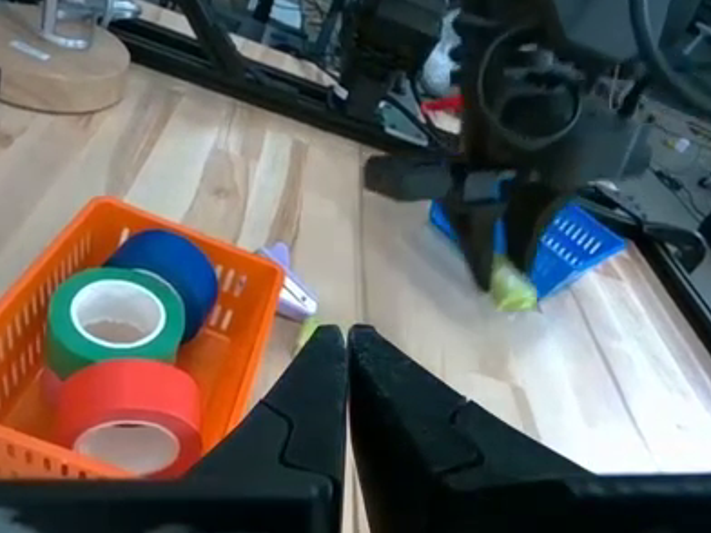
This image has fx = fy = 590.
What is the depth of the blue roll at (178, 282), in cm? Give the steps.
Physical span ≈ 5.7 cm
Endpoints: (132, 236), (211, 314)
Apparent span = √((211 − 132)² + (314 − 236)²) = 111 px
Distance from the camera = focal length × physical span / apparent span = 590 × 5.7 / 111 = 30.3 cm
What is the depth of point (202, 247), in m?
0.324
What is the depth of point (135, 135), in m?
0.490
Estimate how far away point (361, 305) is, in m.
0.420
